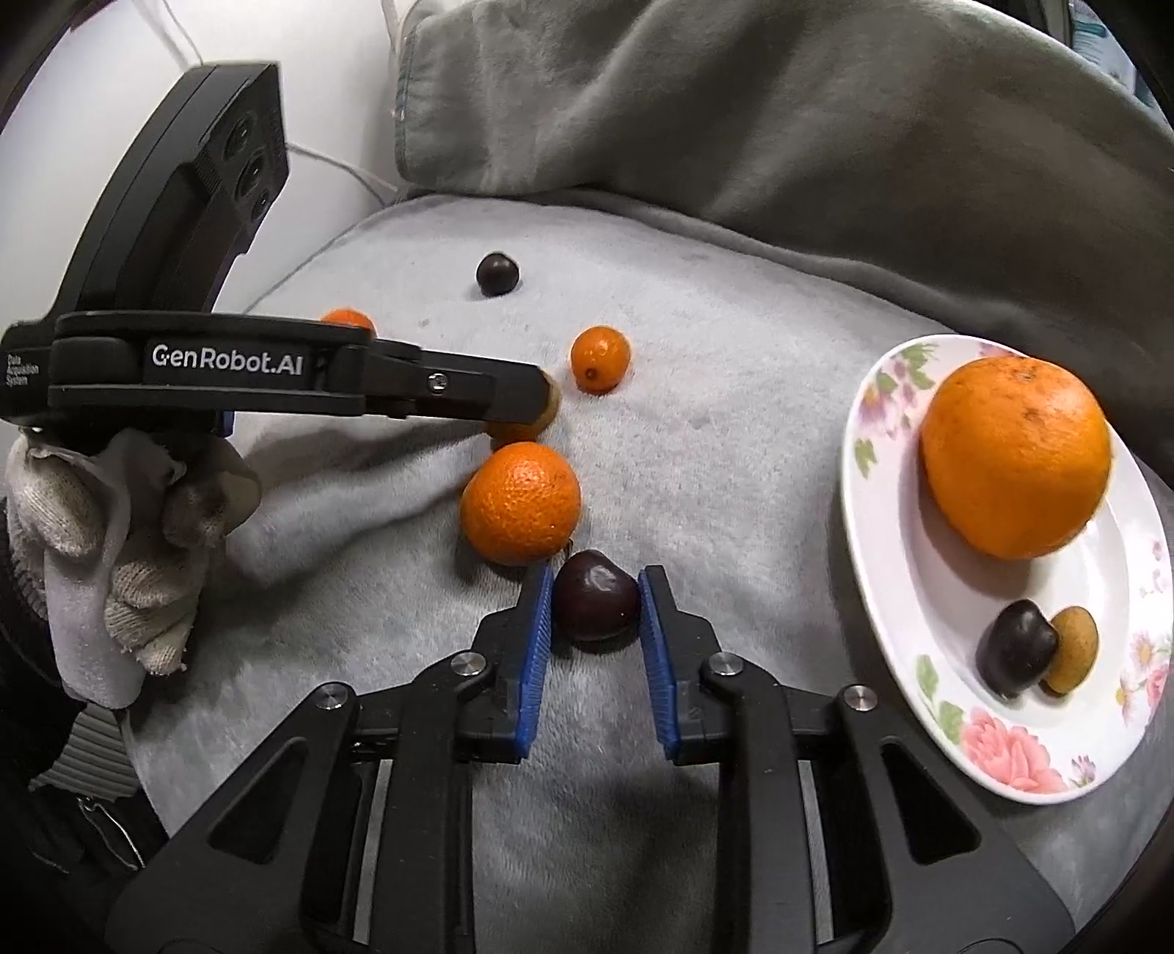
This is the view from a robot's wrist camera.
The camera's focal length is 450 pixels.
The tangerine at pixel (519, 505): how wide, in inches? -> 1.4in.
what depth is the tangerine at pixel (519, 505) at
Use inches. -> 4.7in.
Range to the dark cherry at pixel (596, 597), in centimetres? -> 11.2cm.
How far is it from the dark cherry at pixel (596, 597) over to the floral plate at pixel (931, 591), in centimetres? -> 10.4cm.
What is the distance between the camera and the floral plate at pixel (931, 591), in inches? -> 4.2in.
